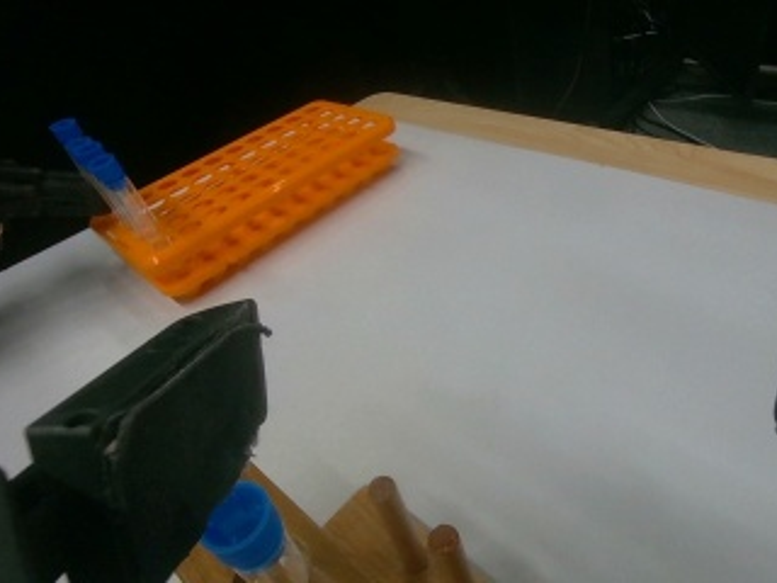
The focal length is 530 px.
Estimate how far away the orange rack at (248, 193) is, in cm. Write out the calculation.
Actual size ≈ 24.1 cm
Edges: (132, 265), (381, 115)
Apparent size = sqrt((381 - 132)^2 + (265 - 115)^2) = 291 px
Distance from the camera = focal length * actual size / apparent size = 530 * 24.1 / 291 = 43.9 cm
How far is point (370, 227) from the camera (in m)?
0.435
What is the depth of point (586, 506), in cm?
23.3
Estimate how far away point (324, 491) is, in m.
0.261
